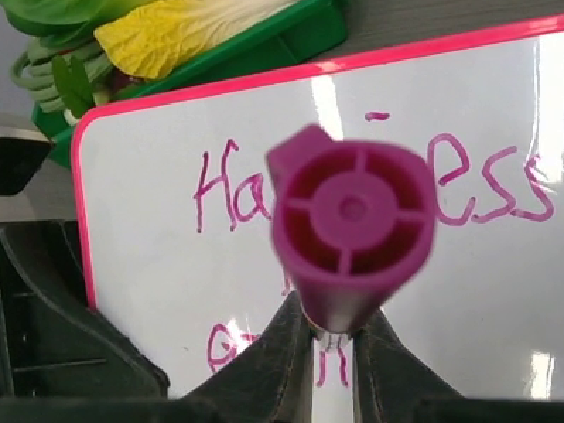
Q1. From the camera's point of view, is the spot at pixel (257, 210) more than 41 centimeters away? (Y/N)
A1. N

Q2. Can you estimate how far the spot at pixel (130, 140) is from the spot at pixel (249, 211) (centimetres)? Reply in plain English.
A2. The spot at pixel (249, 211) and the spot at pixel (130, 140) sit about 8.2 centimeters from each other.

Q3. Given the spot at pixel (167, 58) and the spot at pixel (177, 259), return the one closer to the camera. Reply in plain English.
A3. Of the spot at pixel (167, 58) and the spot at pixel (177, 259), the one in front from the camera's view is the spot at pixel (177, 259).

Q4. What's the camera's distance to the spot at pixel (221, 384) (centimetres)? Reply in plain English.
A4. The spot at pixel (221, 384) sits 8.6 centimeters from the camera.

